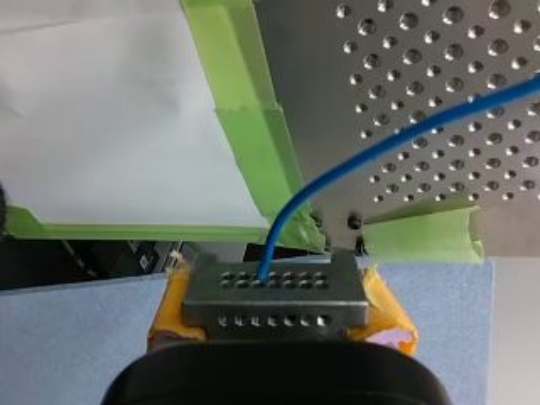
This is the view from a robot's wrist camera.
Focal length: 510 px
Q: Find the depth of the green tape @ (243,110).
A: 0.318 meters
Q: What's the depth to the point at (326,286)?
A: 0.115 meters
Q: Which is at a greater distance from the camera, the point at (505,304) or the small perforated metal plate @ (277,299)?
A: The point at (505,304)
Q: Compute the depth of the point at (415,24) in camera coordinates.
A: 0.251 meters
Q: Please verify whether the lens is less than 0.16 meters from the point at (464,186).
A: No
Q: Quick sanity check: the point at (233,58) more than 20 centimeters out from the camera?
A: Yes
